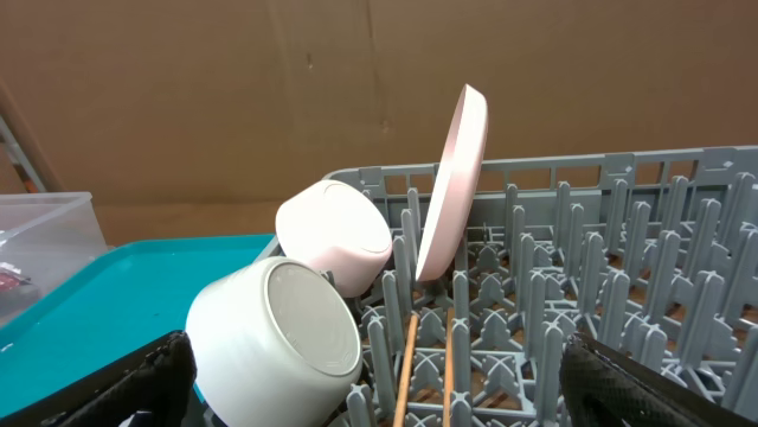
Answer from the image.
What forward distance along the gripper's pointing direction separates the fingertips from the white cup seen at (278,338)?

0.088 m

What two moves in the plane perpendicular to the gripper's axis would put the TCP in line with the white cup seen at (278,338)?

0.053 m to the left; 0.077 m down

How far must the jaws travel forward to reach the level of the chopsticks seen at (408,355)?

0.161 m

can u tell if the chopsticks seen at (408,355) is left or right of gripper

right

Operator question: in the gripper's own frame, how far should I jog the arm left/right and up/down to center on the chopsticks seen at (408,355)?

0.025 m to the right; 0.161 m down

